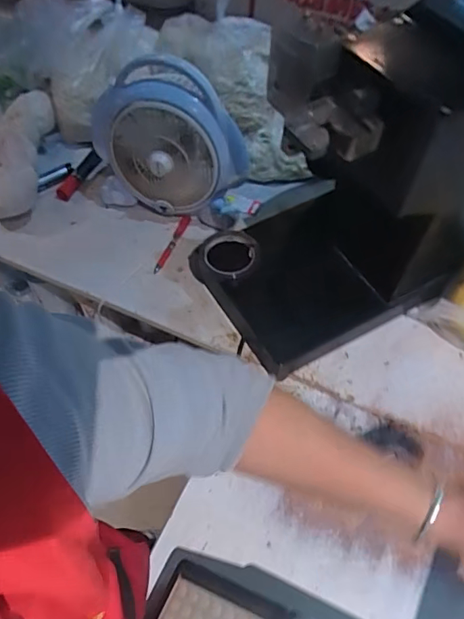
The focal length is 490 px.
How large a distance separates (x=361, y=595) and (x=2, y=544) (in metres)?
0.54

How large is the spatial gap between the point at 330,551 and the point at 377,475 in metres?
0.27

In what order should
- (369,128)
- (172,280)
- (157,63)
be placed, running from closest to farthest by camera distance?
(369,128)
(157,63)
(172,280)

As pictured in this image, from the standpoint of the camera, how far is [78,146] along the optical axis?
1022mm

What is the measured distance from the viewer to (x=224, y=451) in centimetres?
37.7

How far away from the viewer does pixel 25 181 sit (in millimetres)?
882

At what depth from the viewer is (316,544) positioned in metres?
0.60

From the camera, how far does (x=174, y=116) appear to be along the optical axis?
79.2 cm

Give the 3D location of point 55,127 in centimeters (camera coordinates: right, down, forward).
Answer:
(-35.9, -36.1, 102.2)

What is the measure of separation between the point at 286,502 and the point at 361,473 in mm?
269

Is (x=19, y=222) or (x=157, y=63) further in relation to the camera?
(x=19, y=222)

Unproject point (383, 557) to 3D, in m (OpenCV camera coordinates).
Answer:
(0.192, 0.316, 0.595)

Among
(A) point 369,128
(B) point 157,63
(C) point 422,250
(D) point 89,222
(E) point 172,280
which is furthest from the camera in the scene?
(D) point 89,222

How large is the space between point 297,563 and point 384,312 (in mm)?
374

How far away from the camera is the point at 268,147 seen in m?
0.95

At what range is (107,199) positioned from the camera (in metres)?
0.94

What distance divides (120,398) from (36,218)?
30.40 inches

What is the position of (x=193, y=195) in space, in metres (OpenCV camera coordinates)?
(-0.071, -0.201, 0.917)

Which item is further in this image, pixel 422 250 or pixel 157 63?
pixel 157 63

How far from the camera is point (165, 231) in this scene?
908 mm

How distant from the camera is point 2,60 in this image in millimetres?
979

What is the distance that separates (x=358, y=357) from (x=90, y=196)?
0.58 meters

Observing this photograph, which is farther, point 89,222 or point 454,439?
point 89,222
